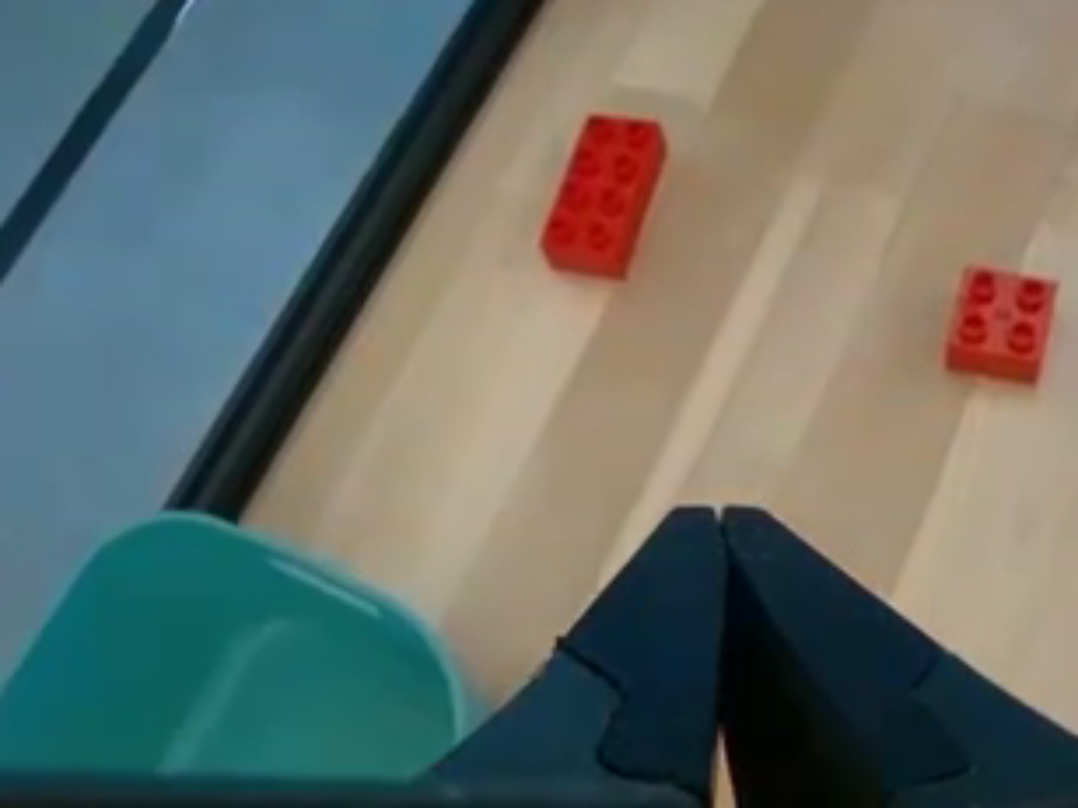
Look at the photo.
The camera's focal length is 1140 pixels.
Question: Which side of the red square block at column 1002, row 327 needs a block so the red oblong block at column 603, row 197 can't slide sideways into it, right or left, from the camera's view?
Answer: Left.

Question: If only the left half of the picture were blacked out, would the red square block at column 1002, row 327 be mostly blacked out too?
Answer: No.

